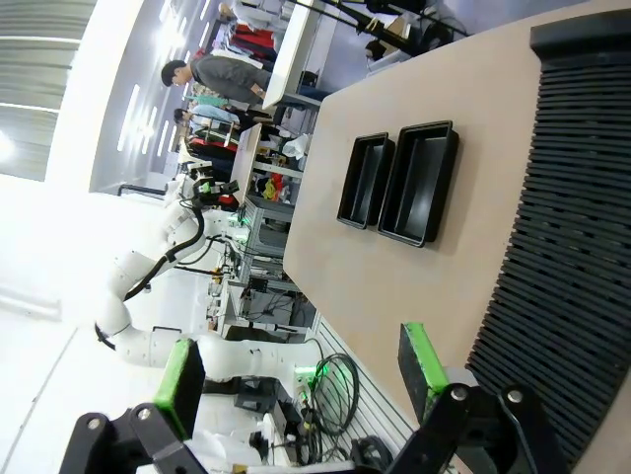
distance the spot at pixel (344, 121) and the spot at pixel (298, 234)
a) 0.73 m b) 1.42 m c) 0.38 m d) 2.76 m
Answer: c
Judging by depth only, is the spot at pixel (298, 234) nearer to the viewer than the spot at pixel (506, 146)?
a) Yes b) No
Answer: b
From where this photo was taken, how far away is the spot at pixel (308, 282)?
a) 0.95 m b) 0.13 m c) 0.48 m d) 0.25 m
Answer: a
